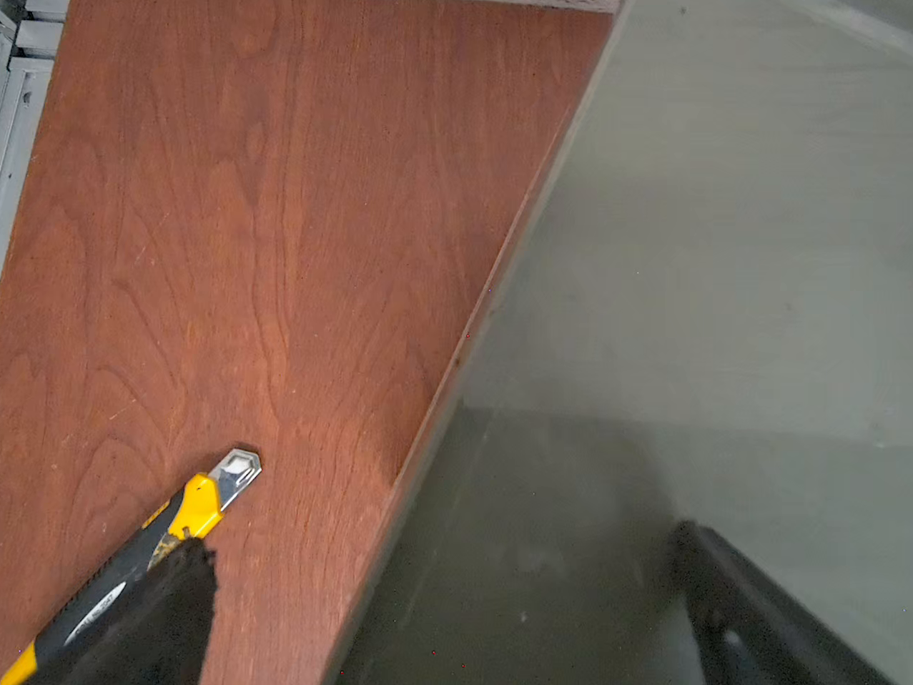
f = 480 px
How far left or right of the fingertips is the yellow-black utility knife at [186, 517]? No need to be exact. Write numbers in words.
Left: fifteen centimetres
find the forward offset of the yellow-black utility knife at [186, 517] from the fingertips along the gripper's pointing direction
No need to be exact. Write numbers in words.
Twelve centimetres
